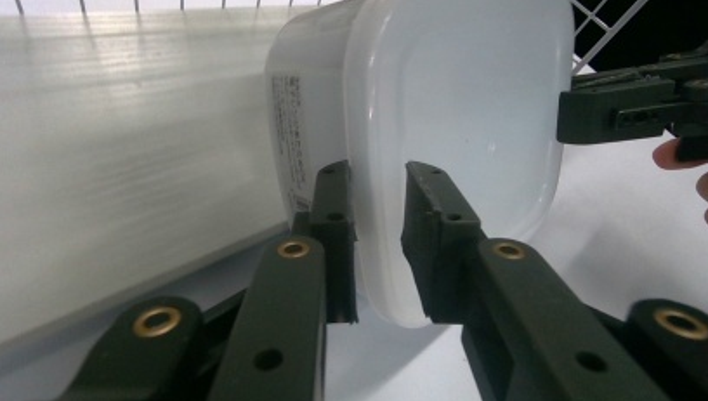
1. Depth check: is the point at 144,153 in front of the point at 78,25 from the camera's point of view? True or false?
true
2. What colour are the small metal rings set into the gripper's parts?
The rings are a brassy gold colour.
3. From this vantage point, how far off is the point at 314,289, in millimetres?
The point at 314,289 sits about 64 mm away.
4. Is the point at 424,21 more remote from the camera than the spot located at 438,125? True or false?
false
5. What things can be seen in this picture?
There is a plastic container with rounded corners, dark gripper jaws, a pale translucent panel or bin, some wire grid and part of a person's hand.
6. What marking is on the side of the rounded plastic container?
It has a block of small dark printed text on its side.
